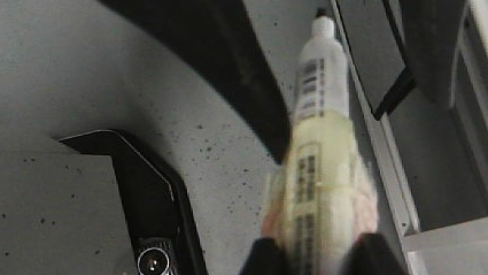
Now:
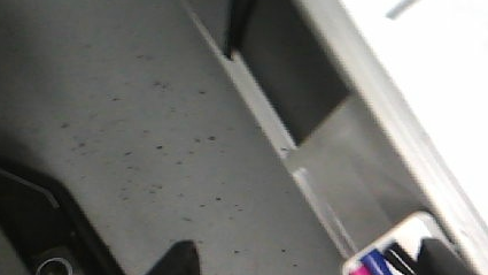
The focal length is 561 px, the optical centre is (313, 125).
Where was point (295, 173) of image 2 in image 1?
[410, 251]
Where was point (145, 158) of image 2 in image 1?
[259, 178]
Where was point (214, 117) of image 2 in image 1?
hidden
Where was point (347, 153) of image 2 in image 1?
[482, 260]
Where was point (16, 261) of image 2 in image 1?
[125, 240]
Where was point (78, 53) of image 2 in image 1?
hidden
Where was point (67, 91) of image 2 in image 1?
[212, 96]
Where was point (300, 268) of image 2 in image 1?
out of view
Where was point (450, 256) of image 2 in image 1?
on the gripper
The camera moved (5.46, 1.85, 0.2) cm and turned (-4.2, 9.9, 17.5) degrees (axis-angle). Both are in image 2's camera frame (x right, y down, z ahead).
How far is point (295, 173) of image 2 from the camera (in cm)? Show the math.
Match in image 1: (410, 251)
Lens distortion: small
With the camera's turn undone = (410, 251) rotated by (4.2, -9.9, -17.5) degrees = (339, 188)
Shift in x = 339 - 295 = 44 px
Pixels from centre = 339 - 313 = 26 px
Depth = (focal length × move right - pixels from centre × move ahead) / shift = (561 × 5.46 - 26 × 0.2) / 44 = (3063.06 - 5.2) / 44 = 3057.86 / 44 = 69.5 cm
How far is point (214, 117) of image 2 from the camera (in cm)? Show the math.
Match in image 1: hidden, so can't triangulate
Estimated depth ≈ 112.4 cm
